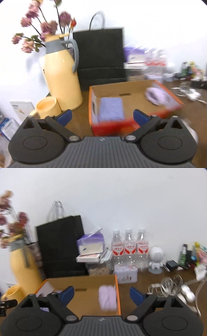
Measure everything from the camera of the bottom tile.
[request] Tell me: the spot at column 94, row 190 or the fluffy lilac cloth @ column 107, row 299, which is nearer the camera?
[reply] fluffy lilac cloth @ column 107, row 299
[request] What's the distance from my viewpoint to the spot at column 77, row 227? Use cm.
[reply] 43.9
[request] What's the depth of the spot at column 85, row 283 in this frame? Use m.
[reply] 0.410
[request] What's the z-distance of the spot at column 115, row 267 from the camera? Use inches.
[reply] 18.3
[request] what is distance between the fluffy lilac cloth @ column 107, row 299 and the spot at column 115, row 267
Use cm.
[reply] 19.1
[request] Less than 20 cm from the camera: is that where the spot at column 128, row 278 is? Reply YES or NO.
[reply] NO.
